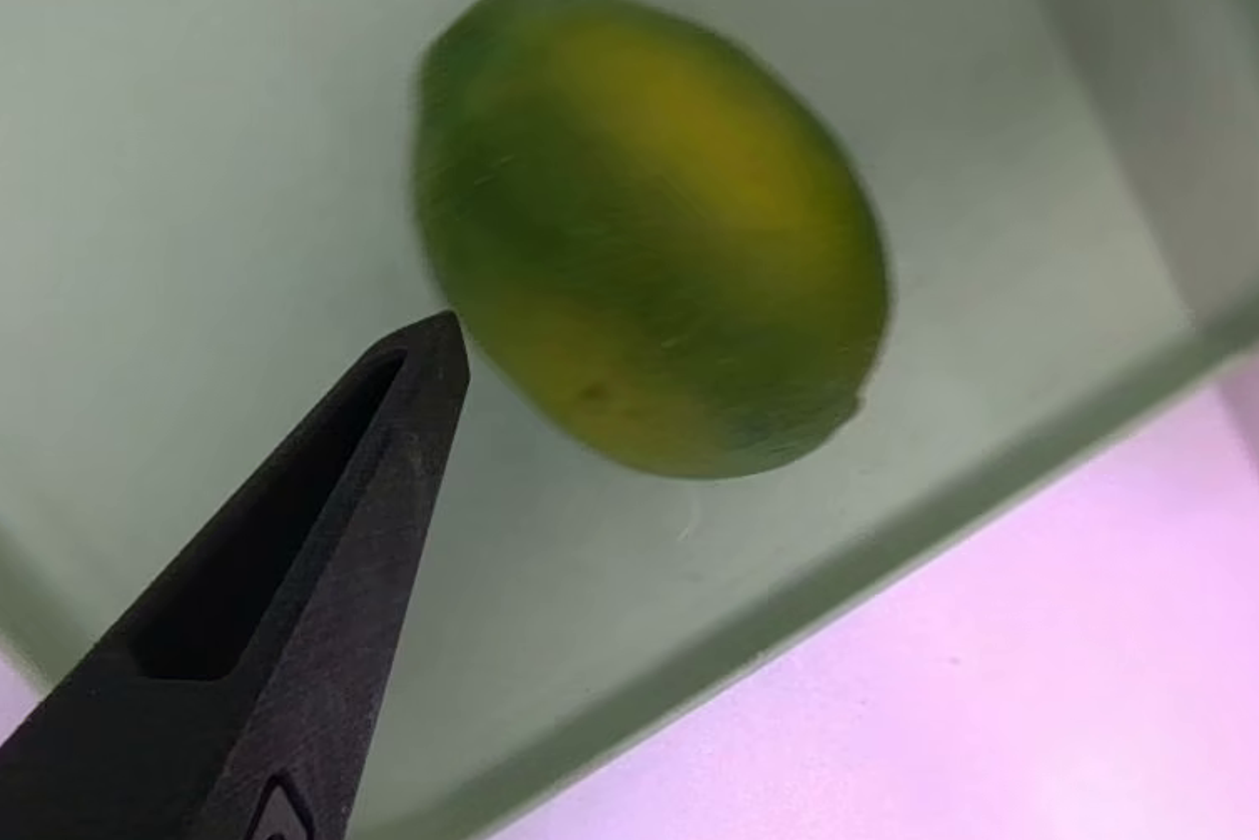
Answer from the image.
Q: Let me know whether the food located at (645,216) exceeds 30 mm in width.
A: Yes.
